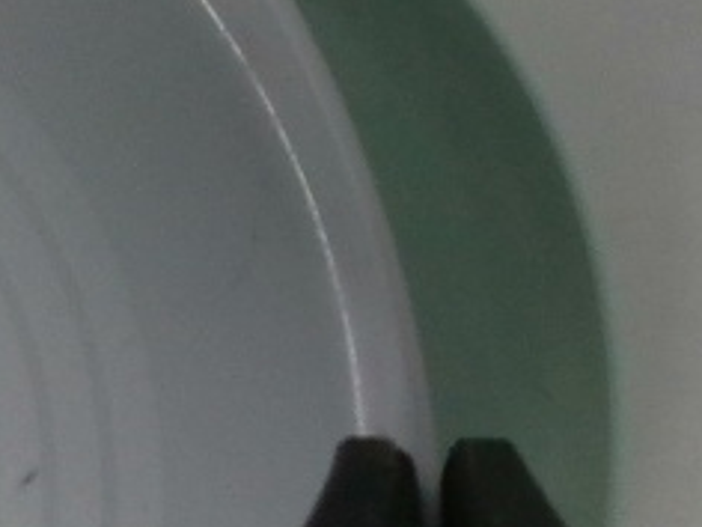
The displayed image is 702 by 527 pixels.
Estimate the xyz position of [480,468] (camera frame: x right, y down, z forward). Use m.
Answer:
(0.011, 0.017, 0.111)

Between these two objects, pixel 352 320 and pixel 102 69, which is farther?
pixel 352 320

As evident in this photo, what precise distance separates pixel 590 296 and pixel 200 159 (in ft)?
0.224

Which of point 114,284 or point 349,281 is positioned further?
point 349,281

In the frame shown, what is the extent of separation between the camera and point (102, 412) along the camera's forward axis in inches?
5.65

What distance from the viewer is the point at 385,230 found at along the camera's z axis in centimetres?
19.3

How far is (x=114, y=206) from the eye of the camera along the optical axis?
0.470 feet

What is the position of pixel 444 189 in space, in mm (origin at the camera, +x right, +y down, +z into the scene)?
(13, -11, 192)

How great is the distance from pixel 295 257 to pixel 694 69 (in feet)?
0.241

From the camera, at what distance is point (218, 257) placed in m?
0.143

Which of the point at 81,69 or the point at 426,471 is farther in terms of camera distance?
the point at 426,471

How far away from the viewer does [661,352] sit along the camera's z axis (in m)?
0.186

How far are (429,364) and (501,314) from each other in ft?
0.041

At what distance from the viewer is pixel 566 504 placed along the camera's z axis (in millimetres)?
187

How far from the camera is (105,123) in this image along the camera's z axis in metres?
0.144

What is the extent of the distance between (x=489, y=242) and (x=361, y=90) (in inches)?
1.14

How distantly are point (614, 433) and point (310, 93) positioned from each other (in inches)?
2.53

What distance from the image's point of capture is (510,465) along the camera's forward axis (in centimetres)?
11.2

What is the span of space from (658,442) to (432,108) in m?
0.056

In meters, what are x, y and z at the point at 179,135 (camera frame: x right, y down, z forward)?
(-0.018, -0.014, 0.143)

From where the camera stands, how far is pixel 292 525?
139 mm
